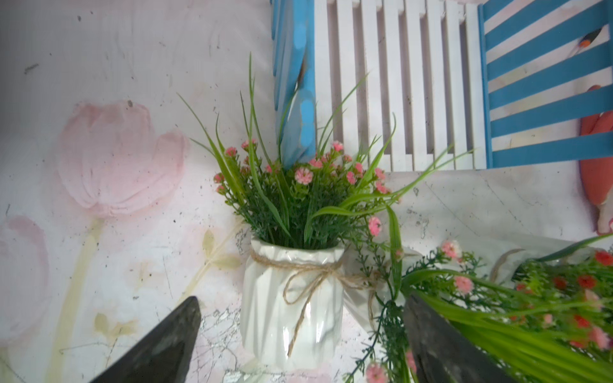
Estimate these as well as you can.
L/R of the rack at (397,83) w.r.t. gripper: right
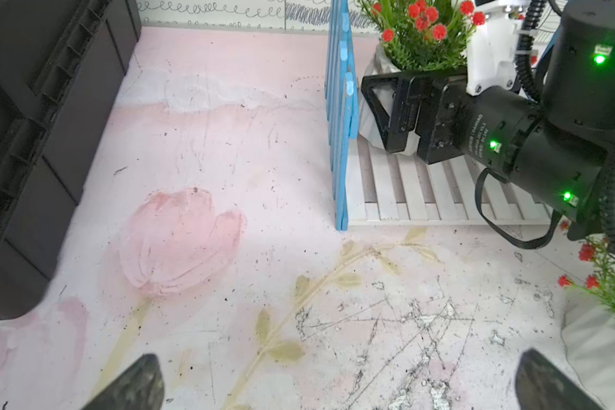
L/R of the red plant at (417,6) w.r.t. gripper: right
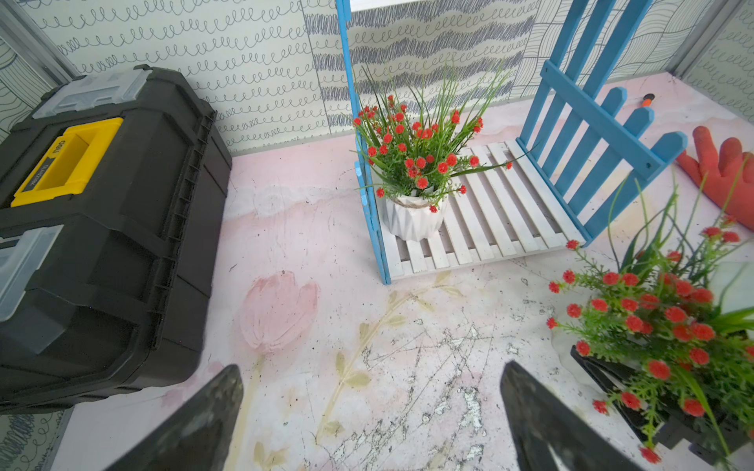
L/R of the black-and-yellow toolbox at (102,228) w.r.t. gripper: left
